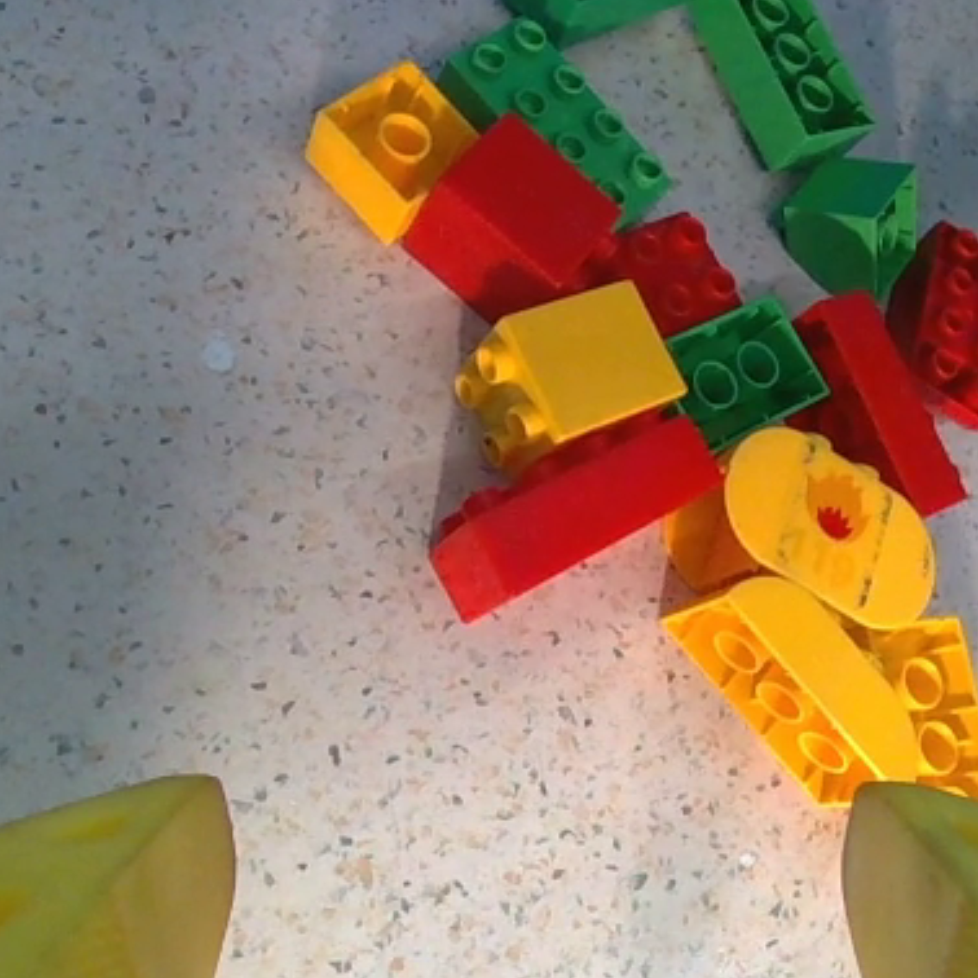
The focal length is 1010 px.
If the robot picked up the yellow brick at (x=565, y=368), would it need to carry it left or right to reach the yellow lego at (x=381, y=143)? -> Left
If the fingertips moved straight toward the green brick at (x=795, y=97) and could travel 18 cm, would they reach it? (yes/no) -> No
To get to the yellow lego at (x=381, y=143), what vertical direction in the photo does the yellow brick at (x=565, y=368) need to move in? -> Up
